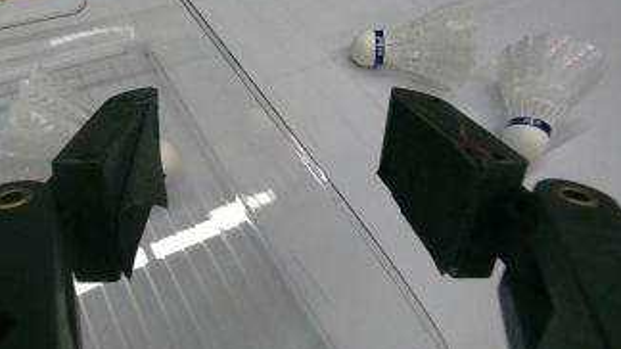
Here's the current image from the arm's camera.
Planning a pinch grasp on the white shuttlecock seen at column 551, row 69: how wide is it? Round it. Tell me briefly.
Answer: I'd estimate 5 cm.
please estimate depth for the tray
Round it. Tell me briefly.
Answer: 20 cm or so.
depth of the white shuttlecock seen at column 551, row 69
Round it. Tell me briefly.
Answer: That's 27 cm.
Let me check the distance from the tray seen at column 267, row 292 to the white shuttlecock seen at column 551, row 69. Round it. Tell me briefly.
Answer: Straight line: 23 cm.
